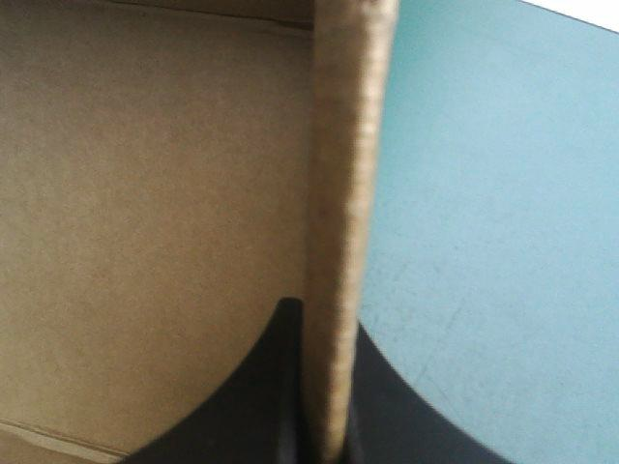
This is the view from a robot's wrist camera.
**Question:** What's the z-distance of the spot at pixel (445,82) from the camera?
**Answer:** 402 mm

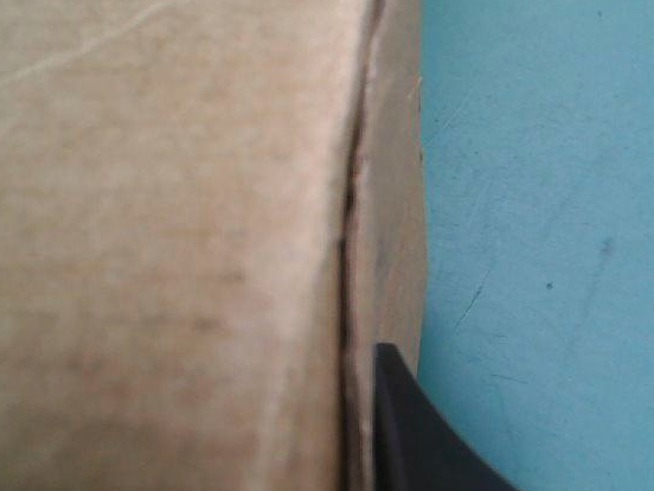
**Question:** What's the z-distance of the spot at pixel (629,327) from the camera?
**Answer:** 301 mm

